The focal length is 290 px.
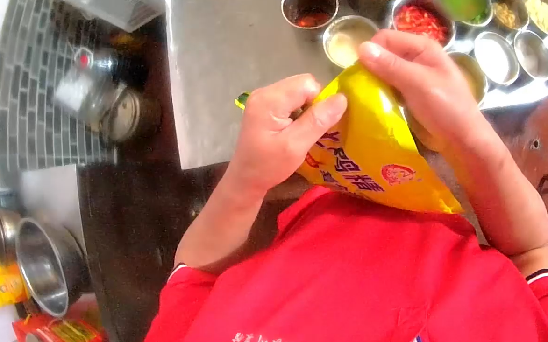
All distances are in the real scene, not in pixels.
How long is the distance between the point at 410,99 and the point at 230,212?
0.207 m

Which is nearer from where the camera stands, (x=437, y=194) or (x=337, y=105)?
(x=337, y=105)

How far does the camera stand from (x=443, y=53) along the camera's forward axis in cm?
19.0

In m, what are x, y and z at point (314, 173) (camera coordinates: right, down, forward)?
(0.048, 0.003, 0.336)

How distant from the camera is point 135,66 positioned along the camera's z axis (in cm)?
157.3

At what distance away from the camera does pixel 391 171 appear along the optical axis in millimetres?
245

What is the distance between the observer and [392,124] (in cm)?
21.4

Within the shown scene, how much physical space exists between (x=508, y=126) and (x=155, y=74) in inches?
91.35

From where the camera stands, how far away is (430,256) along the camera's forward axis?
25.2cm

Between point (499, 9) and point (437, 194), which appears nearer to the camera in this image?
point (437, 194)

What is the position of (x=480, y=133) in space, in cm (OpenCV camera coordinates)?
(17.9, -2.9, 20.1)

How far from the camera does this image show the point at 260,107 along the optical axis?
9.18 inches

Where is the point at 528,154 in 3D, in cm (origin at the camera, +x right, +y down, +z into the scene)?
(170.3, -6.9, 135.6)

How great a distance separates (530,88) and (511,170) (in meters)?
0.775

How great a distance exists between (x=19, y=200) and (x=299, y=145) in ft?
4.671

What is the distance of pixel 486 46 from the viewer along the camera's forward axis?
1.654ft

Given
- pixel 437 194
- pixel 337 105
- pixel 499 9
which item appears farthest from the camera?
pixel 499 9

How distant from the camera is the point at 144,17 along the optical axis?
1.374m

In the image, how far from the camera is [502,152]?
210 mm

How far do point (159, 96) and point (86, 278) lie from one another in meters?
1.276

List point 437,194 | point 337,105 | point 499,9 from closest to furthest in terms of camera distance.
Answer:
point 337,105, point 437,194, point 499,9

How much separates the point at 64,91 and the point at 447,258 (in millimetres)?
1796
